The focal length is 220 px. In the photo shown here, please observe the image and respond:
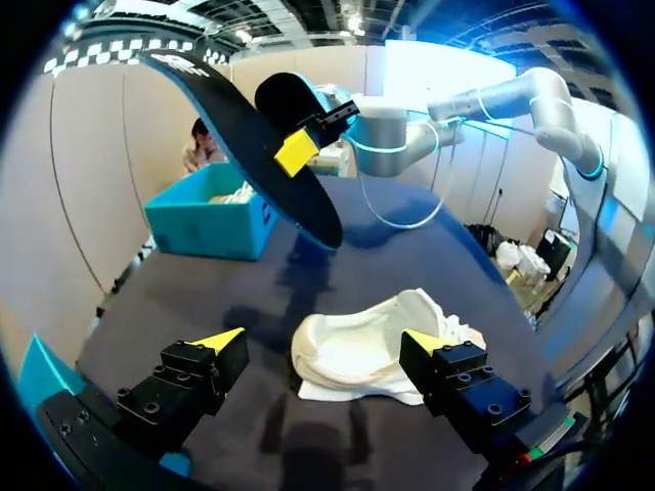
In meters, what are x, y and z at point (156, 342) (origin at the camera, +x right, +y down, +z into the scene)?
(-0.292, 0.158, 0.263)

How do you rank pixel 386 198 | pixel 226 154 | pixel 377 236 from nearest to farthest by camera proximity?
pixel 226 154 < pixel 377 236 < pixel 386 198

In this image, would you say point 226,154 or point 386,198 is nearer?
point 226,154

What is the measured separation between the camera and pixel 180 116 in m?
1.56

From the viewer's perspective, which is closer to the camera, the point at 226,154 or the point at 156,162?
the point at 226,154

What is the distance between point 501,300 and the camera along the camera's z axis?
14.95 inches

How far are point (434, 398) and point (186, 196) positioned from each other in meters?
0.72

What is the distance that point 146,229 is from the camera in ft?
5.22

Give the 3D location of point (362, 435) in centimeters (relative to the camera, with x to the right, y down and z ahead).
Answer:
(4.7, 23.1, 19.4)

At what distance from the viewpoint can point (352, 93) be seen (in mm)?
1748

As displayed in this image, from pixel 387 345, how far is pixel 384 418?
106 millimetres

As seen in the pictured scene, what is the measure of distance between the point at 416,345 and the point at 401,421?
22.6 centimetres

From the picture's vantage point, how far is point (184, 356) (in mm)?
61

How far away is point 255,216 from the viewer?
1.388 ft

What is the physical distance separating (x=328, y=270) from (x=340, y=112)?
0.32 metres

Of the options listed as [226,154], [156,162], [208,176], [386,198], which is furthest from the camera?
[156,162]

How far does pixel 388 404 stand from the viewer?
0.752 ft

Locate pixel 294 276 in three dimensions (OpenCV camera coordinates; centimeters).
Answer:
(-6.2, 5.2, 43.0)

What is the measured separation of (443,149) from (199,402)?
7.786 ft

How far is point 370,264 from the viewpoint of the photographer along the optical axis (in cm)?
47.3

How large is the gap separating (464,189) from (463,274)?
200.8cm

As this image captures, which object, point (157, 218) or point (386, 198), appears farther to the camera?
point (386, 198)

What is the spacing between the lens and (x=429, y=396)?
63mm
